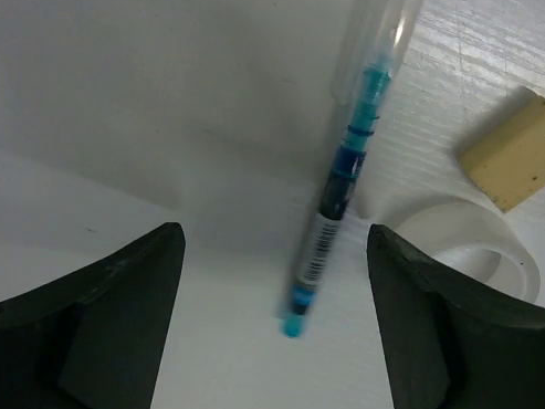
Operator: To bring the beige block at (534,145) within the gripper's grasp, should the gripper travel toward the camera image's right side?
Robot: yes
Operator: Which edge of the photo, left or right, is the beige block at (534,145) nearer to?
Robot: right
